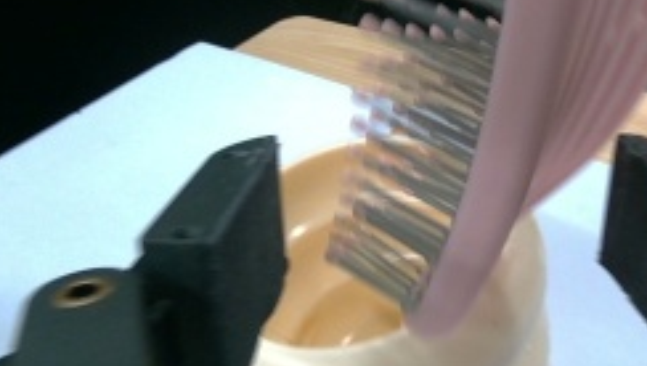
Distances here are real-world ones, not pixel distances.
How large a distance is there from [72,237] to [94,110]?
0.507ft

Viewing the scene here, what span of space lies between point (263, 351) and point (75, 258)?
0.808ft

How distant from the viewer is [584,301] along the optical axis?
0.230 meters

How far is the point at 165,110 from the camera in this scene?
45.7 centimetres

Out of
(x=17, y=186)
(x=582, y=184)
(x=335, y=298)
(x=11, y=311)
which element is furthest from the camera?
(x=17, y=186)

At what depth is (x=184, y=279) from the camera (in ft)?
0.260

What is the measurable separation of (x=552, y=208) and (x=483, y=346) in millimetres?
166

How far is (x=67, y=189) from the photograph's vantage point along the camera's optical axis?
407 millimetres

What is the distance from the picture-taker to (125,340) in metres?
0.067

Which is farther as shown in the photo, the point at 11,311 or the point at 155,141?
the point at 155,141

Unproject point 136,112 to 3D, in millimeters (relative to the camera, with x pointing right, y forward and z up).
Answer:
(-141, 466, 54)

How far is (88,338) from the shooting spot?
0.068 m

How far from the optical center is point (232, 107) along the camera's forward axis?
1.437 ft

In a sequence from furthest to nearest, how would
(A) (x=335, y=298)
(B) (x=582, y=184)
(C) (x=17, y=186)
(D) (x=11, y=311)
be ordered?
1. (C) (x=17, y=186)
2. (D) (x=11, y=311)
3. (B) (x=582, y=184)
4. (A) (x=335, y=298)

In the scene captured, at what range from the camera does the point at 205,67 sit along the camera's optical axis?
498mm

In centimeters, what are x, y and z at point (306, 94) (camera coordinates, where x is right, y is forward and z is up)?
(-1.1, 42.5, 6.4)

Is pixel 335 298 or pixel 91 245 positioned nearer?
pixel 335 298

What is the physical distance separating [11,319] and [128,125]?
0.566 feet

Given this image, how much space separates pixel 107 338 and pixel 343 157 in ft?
0.427

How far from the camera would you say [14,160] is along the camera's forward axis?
45.4cm

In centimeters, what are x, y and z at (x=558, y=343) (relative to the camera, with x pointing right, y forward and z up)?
(9.4, 21.9, -6.5)
